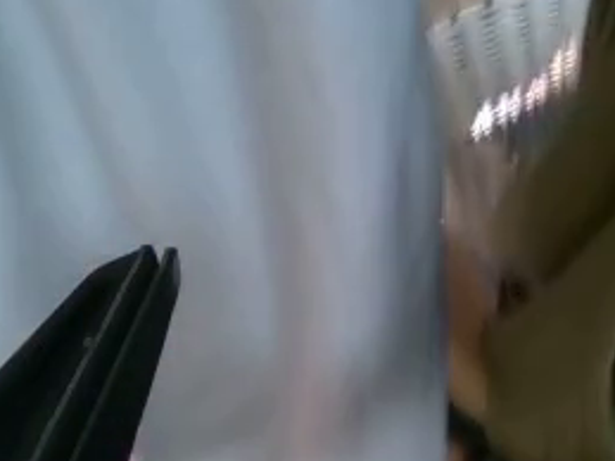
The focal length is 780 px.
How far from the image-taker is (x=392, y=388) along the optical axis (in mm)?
388

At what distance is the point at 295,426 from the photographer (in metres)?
0.41

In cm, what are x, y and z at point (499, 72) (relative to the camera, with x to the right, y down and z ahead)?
(18.4, -15.0, 74.8)

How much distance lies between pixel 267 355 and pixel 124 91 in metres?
0.15

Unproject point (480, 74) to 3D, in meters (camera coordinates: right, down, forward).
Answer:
(0.163, -0.145, 0.738)

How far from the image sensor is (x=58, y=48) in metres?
0.25

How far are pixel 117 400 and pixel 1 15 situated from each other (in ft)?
0.50

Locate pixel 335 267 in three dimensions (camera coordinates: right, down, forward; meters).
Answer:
(0.012, 0.014, 0.309)

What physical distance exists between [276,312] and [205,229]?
0.179 ft

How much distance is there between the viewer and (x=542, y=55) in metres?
0.76

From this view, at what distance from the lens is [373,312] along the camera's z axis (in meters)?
0.33

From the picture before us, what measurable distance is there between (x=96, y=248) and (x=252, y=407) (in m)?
0.14

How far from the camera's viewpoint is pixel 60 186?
290 millimetres

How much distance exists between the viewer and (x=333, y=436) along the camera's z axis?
1.348 ft

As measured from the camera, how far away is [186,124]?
268 millimetres

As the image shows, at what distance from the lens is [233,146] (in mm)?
272
